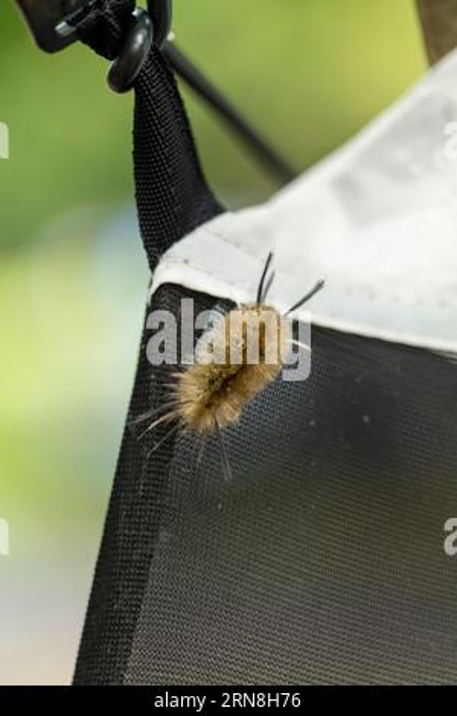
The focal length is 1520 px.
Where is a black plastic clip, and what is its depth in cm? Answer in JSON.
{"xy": [133, 52], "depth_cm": 28.5}
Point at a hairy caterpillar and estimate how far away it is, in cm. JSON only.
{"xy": [229, 367], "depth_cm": 30.3}
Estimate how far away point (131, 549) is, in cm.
29.6
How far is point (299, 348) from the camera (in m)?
0.318
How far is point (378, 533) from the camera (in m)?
0.313
